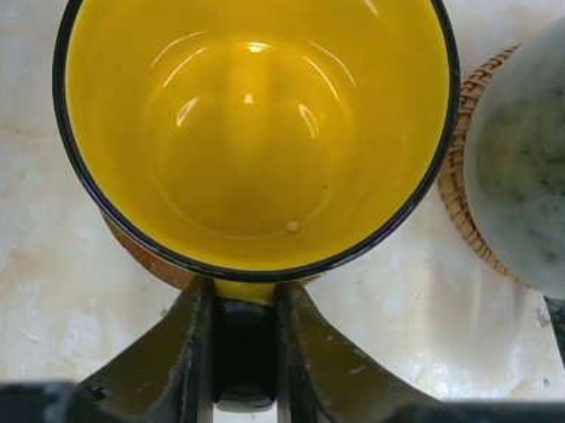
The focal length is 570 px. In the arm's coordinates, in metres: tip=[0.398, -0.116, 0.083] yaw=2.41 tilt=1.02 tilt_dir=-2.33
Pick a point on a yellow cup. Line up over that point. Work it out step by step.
Yellow cup: at (252, 84)
Where the gripper would land: (248, 288)
Gap right in the image ≈ 0.001 m
Gap up in the image ≈ 0.063 m
Image right, in the arm's axes = (cos(yaw), sin(yaw)) = (cos(2.41), sin(2.41)) = (-0.744, 0.668)
Image up, in the arm's axes = (-sin(yaw), cos(yaw)) = (-0.668, -0.744)
Move = gap right × image right + gap up × image up = 0.001 × (-0.744, 0.668) + 0.063 × (-0.668, -0.744) = (-0.043, -0.046) m
Target = tip + move = (0.398, -0.116) + (-0.043, -0.046) = (0.355, -0.162) m
Length of the move = √((-0.043)² + (-0.046)²) = 0.063 m
Lined up already (within 0.02 m)? 0.063 ≥ 0.02, so no
